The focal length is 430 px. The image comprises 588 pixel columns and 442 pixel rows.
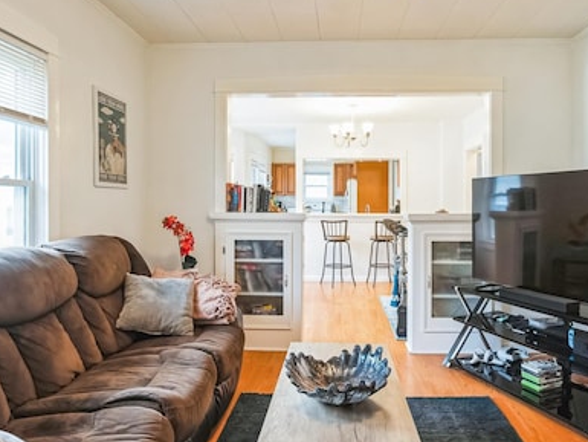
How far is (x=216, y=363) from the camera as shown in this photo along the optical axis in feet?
7.53

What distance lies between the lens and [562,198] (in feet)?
8.24

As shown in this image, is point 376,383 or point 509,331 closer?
point 376,383

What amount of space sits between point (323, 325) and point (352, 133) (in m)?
3.01

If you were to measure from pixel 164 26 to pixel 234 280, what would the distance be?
6.78 feet

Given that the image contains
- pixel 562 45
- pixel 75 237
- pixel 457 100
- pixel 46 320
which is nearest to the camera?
pixel 46 320

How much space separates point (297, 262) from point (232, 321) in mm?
939

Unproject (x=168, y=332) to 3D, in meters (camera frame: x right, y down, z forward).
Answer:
(-0.72, 0.64, 2.57)

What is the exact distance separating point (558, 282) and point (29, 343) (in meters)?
2.80

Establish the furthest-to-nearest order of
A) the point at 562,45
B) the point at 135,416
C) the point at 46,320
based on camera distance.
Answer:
the point at 562,45 > the point at 46,320 > the point at 135,416

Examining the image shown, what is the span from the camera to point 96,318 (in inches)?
93.4

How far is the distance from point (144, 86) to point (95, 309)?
2044mm

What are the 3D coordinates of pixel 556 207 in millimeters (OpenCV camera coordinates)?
(1606, -86, 2543)

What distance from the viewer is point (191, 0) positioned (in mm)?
2813

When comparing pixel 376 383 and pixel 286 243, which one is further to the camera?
pixel 286 243

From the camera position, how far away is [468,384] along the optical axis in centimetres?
288

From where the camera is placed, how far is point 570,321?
94.9 inches

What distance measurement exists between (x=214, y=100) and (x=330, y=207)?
4416 mm

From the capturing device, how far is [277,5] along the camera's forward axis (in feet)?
9.32

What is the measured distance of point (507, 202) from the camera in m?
2.84

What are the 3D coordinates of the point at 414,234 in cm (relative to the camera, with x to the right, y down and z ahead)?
(100, 11, 348)

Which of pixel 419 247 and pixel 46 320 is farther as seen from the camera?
pixel 419 247

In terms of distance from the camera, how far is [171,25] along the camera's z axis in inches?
127
